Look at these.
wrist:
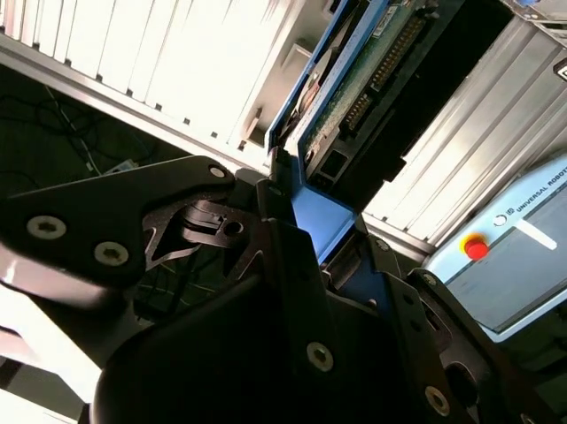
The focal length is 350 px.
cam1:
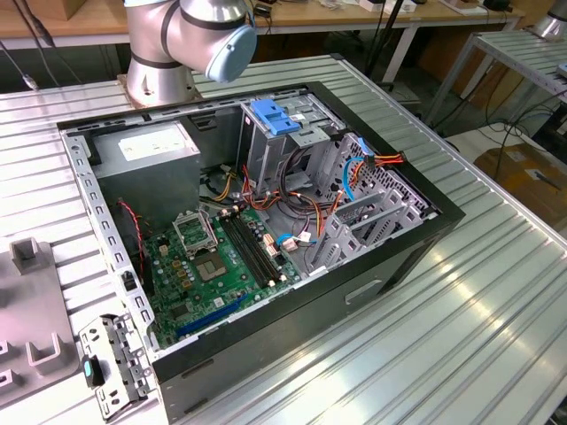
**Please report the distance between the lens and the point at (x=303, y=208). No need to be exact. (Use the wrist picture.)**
Estimated at 127 millimeters.

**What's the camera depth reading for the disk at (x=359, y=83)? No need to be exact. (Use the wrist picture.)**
About 124 millimeters.

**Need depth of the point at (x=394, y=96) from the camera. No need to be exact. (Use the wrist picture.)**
112 millimeters, roughly.

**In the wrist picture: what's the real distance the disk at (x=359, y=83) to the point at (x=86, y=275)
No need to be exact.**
Best guess: 104 millimeters.

